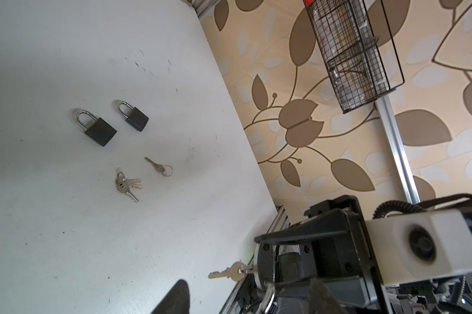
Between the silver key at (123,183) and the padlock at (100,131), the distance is 3 in.
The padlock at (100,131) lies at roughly 12 in from the camera.
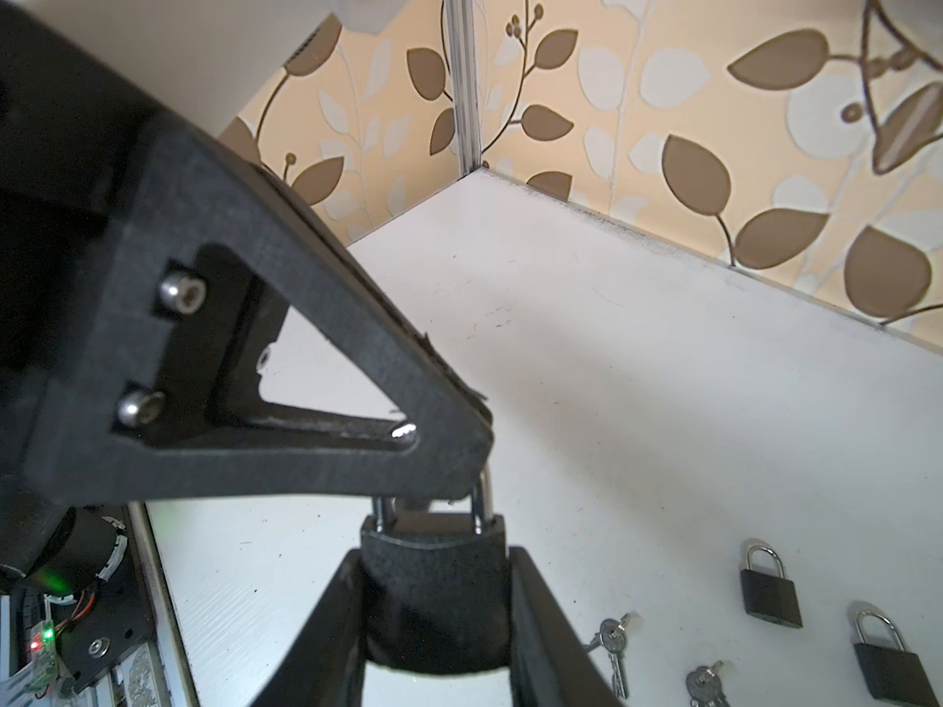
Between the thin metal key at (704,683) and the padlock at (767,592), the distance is 3 in.
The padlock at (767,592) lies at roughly 12 in from the camera.
